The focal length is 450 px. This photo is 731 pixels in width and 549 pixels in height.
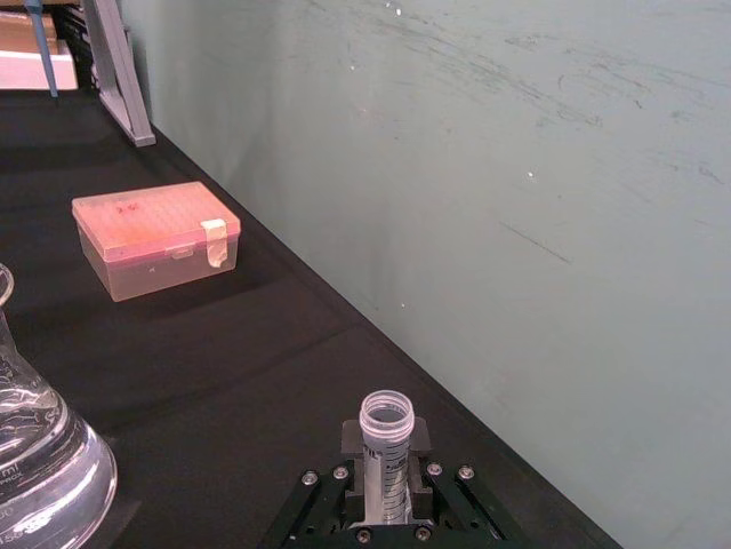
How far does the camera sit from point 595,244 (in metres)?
0.59

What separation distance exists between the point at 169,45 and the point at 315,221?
733 mm

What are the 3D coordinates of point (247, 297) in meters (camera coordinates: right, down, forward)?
(-0.106, 0.020, 0.410)

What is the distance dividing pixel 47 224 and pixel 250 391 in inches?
10.69

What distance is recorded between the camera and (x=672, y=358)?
0.57 metres

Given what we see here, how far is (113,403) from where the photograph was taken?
0.994 ft

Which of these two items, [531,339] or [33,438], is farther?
[531,339]

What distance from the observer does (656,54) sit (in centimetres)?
48.6

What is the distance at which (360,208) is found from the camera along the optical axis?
0.90 metres

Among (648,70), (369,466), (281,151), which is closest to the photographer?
(369,466)

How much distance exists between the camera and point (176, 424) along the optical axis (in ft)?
0.99

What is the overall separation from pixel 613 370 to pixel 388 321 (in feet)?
1.45

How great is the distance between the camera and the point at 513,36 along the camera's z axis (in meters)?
0.59

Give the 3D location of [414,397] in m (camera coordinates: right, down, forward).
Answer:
(0.040, 0.098, 0.362)

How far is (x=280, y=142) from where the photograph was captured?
1.02 metres

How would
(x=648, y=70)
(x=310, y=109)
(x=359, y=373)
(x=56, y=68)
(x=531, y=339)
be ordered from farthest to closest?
(x=56, y=68)
(x=310, y=109)
(x=531, y=339)
(x=648, y=70)
(x=359, y=373)

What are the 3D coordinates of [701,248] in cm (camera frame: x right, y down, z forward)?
(38.6, -3.1, 50.9)

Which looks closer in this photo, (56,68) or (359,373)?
(359,373)

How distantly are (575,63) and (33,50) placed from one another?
4.924ft

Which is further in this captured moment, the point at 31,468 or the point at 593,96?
the point at 593,96

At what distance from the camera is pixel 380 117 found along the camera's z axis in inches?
31.12

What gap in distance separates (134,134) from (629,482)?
857 millimetres

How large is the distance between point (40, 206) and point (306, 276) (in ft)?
0.90
